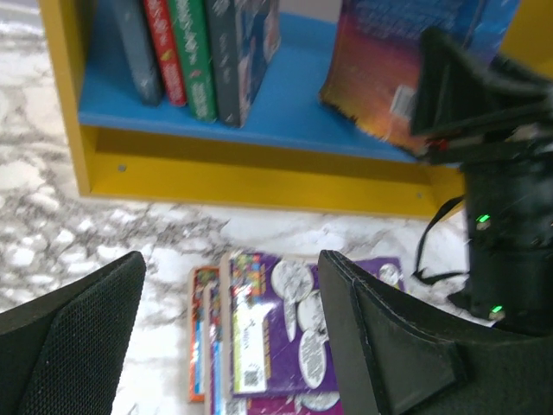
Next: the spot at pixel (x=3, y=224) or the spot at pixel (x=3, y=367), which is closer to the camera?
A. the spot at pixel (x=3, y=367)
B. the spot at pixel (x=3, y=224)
A.
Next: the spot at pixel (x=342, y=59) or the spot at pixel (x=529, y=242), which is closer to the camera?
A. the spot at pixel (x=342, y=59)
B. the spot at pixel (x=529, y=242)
B.
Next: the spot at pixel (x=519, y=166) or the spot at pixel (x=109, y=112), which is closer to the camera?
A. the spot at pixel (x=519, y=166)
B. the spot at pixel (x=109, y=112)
A.
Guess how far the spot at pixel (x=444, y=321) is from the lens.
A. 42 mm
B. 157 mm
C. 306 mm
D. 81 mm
D.
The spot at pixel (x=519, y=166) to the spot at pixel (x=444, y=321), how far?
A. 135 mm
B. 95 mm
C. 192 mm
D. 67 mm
C.
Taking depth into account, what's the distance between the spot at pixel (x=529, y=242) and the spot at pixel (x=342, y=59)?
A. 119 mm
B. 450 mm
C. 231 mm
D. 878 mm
C.
